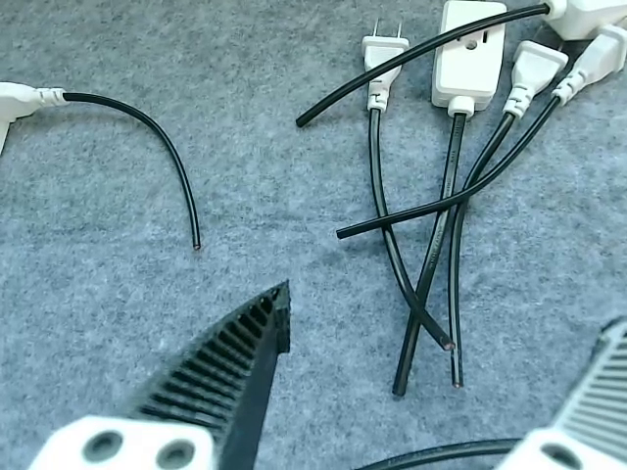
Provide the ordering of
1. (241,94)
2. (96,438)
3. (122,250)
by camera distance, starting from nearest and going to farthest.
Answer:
(96,438) → (122,250) → (241,94)

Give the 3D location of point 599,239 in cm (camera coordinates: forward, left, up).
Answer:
(19.2, -12.3, -0.2)

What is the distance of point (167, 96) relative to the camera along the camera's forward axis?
0.242 metres

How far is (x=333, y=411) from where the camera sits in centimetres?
18.0

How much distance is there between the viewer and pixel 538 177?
0.669 ft

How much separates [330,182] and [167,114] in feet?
0.323

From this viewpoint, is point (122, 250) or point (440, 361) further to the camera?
point (122, 250)

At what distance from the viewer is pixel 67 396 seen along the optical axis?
0.637 ft

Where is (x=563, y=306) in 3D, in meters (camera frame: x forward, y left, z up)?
(0.184, -0.104, -0.030)

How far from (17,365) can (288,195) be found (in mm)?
146

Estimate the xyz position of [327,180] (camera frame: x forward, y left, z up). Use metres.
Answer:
(0.215, -0.007, 0.027)

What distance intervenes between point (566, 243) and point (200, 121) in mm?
186

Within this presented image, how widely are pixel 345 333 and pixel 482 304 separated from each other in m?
0.059

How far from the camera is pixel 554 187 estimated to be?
0.202 meters

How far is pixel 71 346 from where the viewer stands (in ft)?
0.661

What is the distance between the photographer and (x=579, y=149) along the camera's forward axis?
20.6 centimetres

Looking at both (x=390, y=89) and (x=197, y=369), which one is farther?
(x=390, y=89)

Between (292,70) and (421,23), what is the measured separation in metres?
0.075

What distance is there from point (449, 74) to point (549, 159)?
61 mm

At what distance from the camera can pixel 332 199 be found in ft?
0.695

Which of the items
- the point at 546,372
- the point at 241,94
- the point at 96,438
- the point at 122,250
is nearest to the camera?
the point at 96,438

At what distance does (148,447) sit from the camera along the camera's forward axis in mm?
71

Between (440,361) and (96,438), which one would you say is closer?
(96,438)
